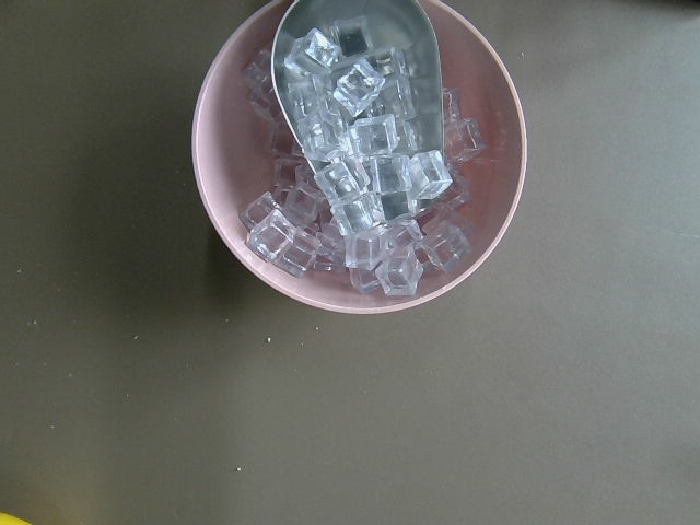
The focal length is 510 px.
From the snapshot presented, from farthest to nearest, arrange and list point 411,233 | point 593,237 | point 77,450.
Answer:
point 593,237 > point 77,450 > point 411,233

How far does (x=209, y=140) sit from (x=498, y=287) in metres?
0.243

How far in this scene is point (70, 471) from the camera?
371mm

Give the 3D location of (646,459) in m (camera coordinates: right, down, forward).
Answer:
(0.239, 0.161, 0.408)

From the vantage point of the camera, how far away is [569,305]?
0.407 meters

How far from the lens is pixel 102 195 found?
37.9cm

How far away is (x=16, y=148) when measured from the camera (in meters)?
0.374

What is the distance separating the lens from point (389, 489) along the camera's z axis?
0.391 m

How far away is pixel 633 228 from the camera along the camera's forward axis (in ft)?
1.354

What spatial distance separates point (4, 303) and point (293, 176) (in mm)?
233

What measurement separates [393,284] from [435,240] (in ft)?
0.136

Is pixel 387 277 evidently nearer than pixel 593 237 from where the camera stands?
Yes

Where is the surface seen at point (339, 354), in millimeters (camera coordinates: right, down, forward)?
(-9, 73, 391)

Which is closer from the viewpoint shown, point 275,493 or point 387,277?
point 387,277

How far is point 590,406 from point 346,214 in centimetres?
26.0

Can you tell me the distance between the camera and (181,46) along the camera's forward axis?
0.387 meters

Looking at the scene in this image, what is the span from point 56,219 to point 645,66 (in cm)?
48.3

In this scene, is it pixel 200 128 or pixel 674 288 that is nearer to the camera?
pixel 200 128

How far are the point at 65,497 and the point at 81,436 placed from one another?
45 millimetres

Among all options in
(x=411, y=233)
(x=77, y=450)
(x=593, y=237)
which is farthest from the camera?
(x=593, y=237)

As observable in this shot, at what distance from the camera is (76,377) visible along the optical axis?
37.4 cm

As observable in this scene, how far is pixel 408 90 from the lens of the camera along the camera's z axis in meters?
0.308

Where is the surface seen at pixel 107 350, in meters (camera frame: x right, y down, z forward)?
(-0.181, 0.067, 0.376)
